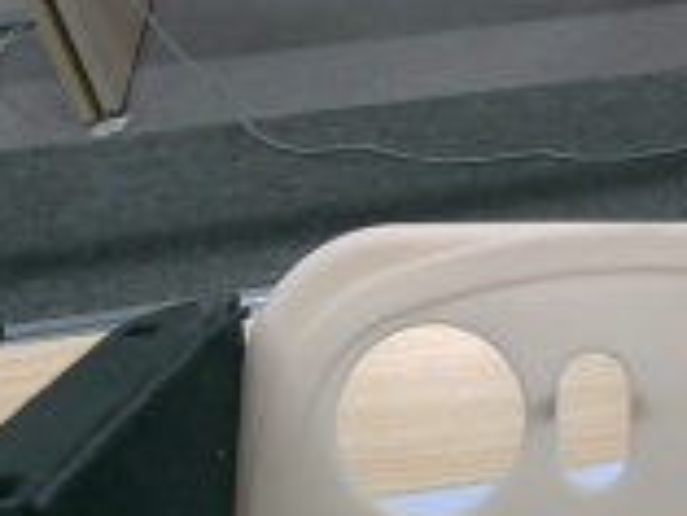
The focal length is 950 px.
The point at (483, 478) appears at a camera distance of 266mm.
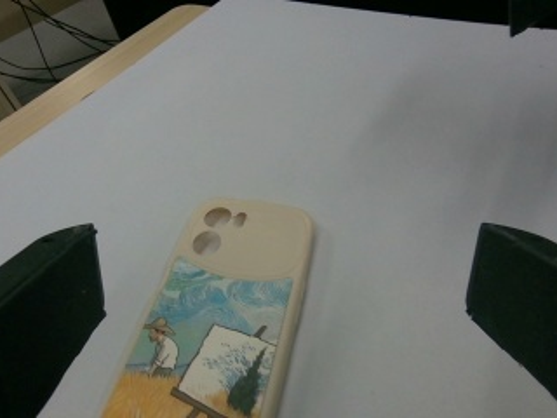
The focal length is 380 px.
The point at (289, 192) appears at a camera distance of 279mm.
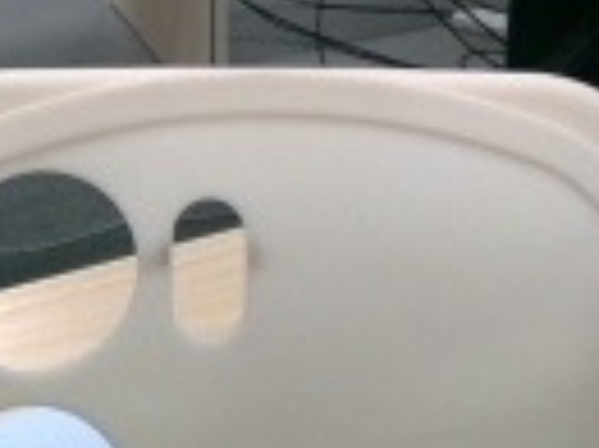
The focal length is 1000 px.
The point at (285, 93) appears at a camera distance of 90mm.
